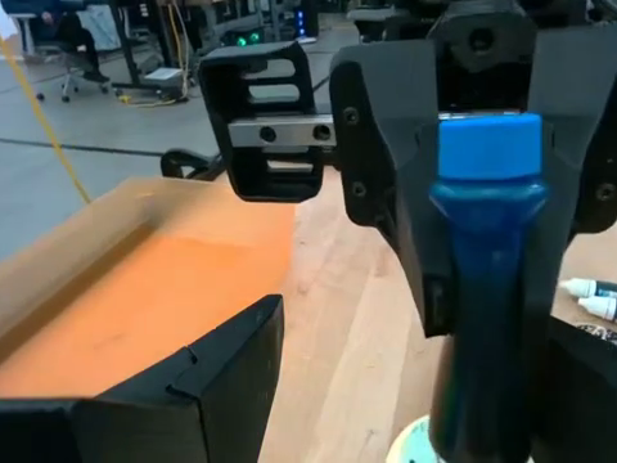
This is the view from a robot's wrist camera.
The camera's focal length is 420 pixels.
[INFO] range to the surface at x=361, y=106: 5in
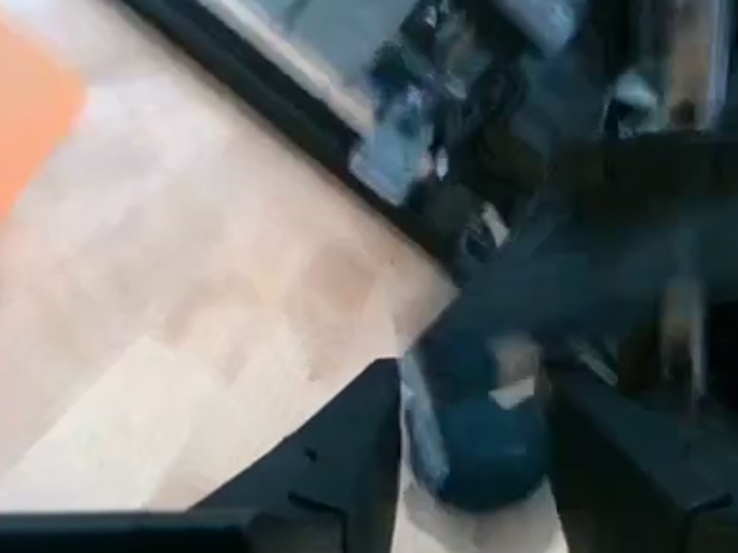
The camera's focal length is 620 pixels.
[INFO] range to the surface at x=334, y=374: 14in
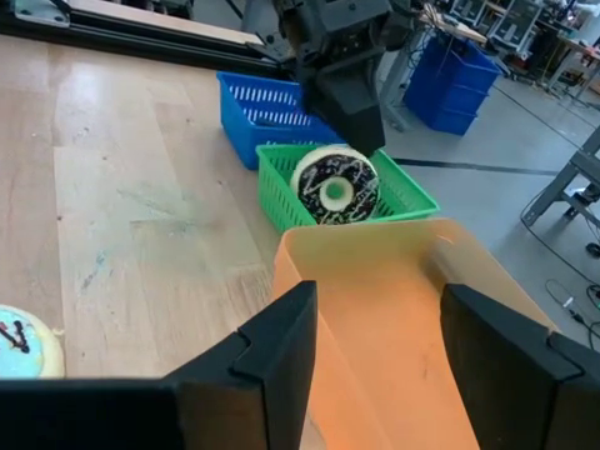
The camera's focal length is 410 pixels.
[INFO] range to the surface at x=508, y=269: 78in
